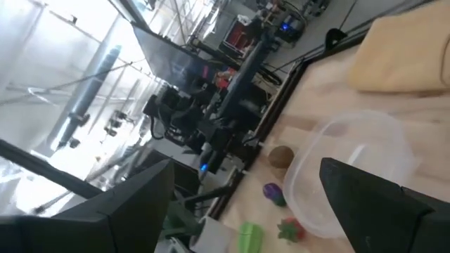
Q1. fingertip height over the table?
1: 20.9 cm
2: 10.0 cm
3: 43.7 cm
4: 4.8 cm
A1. 1

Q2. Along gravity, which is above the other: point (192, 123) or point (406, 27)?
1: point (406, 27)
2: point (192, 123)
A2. 2

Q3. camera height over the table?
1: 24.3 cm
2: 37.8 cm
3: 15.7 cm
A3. 1

